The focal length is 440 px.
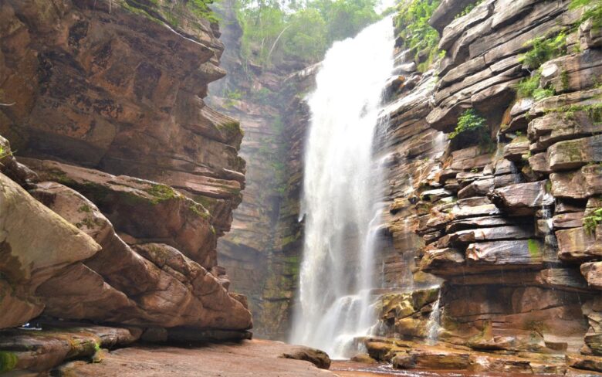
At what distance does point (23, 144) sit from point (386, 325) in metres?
16.4

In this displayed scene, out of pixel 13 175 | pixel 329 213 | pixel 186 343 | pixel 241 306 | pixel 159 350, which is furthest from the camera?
pixel 329 213

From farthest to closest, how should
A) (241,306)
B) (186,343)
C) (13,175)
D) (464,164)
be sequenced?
(464,164) > (241,306) > (186,343) > (13,175)

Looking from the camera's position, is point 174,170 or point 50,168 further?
point 174,170

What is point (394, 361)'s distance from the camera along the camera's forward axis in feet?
47.8

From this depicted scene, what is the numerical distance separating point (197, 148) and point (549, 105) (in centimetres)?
1346

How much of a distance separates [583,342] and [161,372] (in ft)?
42.0

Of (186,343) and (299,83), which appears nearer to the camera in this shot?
(186,343)

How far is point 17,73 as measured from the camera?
11.9 metres

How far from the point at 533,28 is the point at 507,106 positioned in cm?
332

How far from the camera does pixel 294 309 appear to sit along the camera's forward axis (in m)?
31.9

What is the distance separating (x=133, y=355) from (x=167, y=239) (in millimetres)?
4915

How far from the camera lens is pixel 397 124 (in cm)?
2716

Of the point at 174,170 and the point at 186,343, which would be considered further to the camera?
the point at 174,170

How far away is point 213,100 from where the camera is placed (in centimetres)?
3962

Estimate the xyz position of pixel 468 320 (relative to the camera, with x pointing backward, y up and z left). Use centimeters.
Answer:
(-1700, -511, -648)

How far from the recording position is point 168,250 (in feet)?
38.8

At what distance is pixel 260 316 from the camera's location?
33438mm

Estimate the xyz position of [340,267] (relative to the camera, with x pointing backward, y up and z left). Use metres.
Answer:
(-29.03, -5.24, -2.63)

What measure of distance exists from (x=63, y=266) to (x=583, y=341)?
14.6m

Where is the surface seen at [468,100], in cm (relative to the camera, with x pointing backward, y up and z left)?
(-1978, 399, -754)

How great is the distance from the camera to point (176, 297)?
11.2 m

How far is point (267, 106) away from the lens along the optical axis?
42344 millimetres
